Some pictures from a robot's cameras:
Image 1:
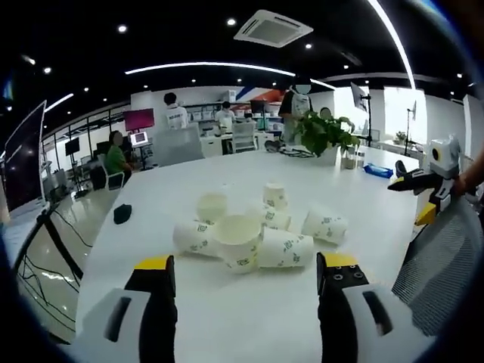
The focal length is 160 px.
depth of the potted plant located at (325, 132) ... 72 cm.
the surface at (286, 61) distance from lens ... 366 cm.
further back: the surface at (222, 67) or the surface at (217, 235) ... The surface at (222, 67).
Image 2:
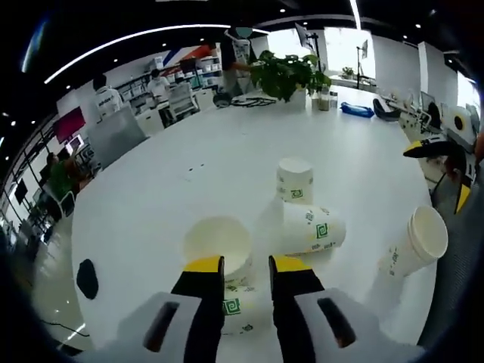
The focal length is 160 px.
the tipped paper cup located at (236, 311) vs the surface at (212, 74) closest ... The tipped paper cup located at (236, 311).
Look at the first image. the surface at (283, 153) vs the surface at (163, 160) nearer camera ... The surface at (283, 153).
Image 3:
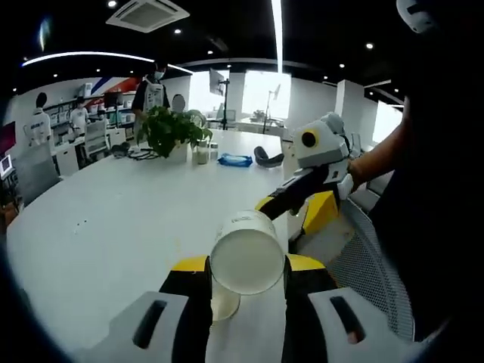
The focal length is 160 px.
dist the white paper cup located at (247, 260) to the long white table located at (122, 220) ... 46 cm.
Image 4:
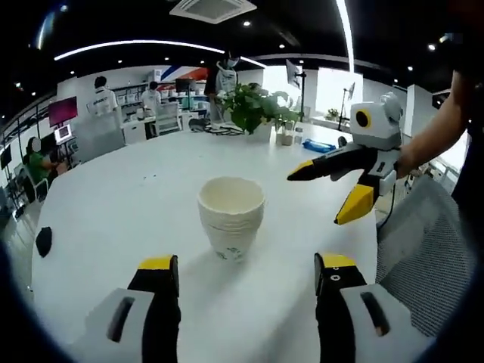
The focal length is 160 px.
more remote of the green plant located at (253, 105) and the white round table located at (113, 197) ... The green plant.
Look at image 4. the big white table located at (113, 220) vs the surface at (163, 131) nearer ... The big white table located at (113, 220).
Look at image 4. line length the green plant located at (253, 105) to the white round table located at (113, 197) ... 66 cm.
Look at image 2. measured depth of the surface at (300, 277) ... 7 cm.
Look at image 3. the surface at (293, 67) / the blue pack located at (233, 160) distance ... 546 cm.
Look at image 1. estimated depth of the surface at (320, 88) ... 546 cm.
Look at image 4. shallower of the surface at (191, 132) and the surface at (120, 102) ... The surface at (191, 132).
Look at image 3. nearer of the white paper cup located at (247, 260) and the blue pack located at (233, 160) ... The white paper cup.
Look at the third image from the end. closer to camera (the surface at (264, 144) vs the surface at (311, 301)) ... The surface at (311, 301).
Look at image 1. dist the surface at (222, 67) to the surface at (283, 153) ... 460 cm.
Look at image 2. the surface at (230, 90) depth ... 133 cm.
